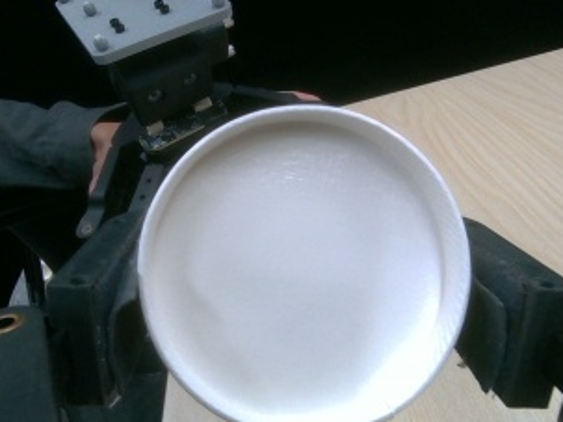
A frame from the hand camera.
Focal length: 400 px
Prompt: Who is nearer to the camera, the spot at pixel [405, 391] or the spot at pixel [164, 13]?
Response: spot at pixel [405, 391]

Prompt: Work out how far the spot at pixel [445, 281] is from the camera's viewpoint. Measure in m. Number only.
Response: 0.084

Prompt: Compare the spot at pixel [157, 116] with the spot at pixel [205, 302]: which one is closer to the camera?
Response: spot at pixel [205, 302]

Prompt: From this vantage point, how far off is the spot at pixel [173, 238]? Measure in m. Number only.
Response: 0.078

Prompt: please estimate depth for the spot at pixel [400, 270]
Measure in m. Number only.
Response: 0.086

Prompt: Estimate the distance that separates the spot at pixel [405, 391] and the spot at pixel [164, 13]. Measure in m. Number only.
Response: 0.172

